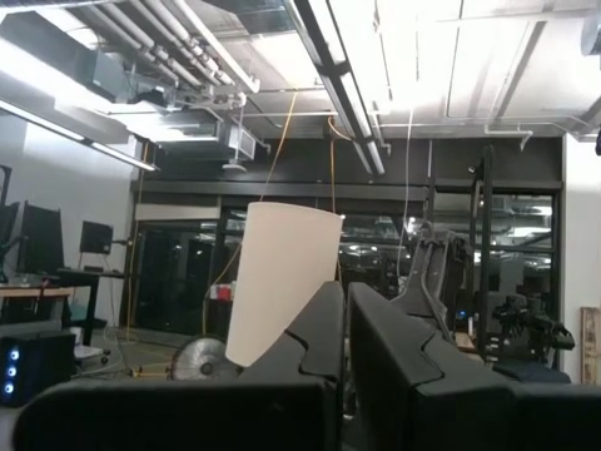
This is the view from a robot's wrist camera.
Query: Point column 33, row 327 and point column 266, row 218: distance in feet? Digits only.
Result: 12.8
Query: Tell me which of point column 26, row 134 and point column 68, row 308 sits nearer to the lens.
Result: point column 68, row 308
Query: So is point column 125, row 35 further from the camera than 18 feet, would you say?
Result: no
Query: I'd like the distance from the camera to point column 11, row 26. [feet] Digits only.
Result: 11.0
